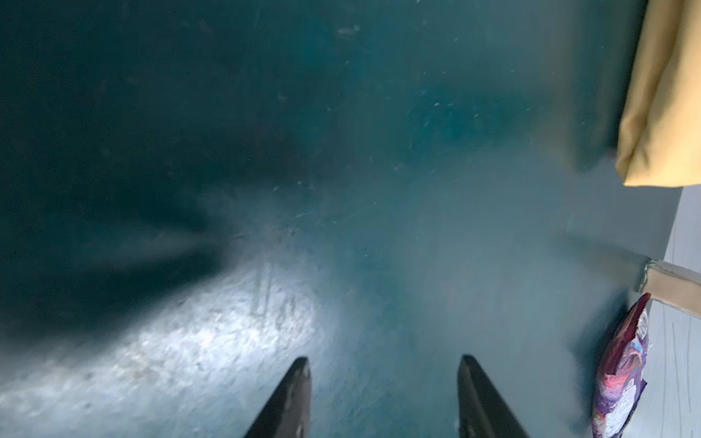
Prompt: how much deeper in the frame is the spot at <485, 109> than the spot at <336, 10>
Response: 5.6 centimeters

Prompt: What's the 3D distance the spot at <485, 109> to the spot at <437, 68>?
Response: 4.0 centimeters

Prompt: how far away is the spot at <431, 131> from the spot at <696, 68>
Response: 21.5 centimeters

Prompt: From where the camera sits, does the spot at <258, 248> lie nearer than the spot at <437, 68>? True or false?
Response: true

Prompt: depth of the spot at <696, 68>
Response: 20.7 centimeters

